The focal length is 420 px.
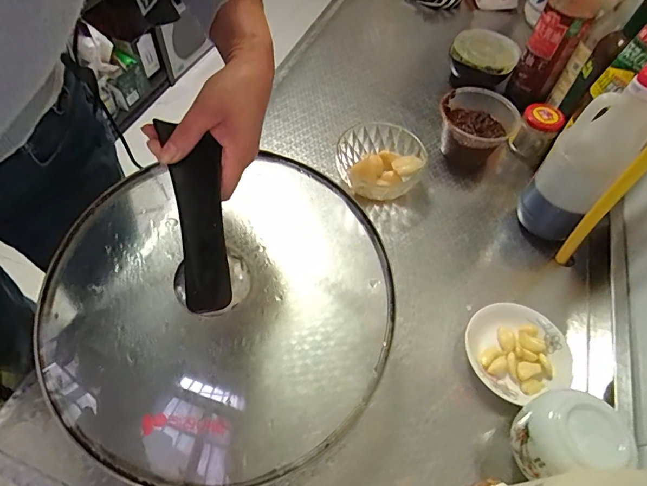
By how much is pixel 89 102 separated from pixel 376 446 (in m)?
0.51

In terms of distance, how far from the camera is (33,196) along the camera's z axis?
1.533 ft

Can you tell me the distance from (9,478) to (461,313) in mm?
471

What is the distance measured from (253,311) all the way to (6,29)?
245 mm

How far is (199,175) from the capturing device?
1.141 feet

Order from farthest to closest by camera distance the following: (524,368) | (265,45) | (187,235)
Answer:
(524,368) → (265,45) → (187,235)

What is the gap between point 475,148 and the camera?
1.973 feet

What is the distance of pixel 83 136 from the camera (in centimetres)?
49.5

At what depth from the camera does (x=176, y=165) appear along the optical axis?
1.143 ft

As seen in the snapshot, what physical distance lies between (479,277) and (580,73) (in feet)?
1.07

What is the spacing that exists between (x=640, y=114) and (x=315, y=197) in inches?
14.62

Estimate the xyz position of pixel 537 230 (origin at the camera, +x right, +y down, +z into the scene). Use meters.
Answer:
(0.279, -0.017, 0.542)

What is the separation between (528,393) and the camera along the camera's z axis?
1.399ft

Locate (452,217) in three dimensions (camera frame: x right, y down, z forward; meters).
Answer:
(0.178, -0.035, 0.572)

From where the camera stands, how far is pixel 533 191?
515mm

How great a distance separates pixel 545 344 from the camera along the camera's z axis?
0.45 m

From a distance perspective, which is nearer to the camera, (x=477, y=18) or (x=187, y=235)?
(x=187, y=235)

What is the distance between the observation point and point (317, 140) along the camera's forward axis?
63.3 centimetres

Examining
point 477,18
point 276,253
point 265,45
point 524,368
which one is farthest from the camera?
point 477,18

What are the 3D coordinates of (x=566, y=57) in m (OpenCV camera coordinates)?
(0.352, -0.268, 0.601)

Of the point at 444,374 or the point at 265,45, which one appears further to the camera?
the point at 444,374

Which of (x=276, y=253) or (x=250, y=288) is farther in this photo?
(x=276, y=253)

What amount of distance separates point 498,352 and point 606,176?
215 millimetres
